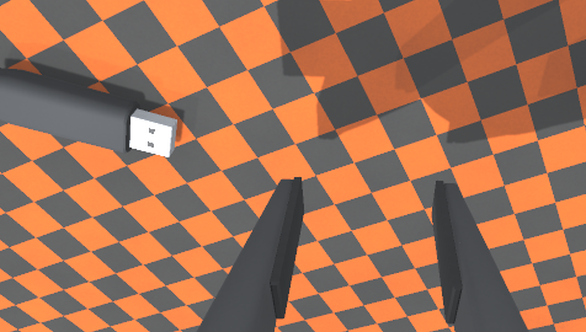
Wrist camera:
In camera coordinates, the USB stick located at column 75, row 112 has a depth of one hundred forty millimetres.
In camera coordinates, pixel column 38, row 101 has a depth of one hundred forty millimetres.
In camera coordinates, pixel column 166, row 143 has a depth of one hundred forty-five millimetres.
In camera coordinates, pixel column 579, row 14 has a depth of one hundred six millimetres.
